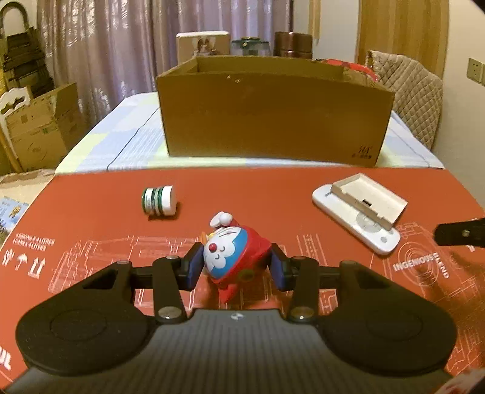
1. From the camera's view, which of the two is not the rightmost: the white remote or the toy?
the toy
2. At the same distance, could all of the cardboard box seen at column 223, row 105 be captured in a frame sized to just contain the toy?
no
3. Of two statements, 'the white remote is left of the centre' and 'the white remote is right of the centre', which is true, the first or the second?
the second
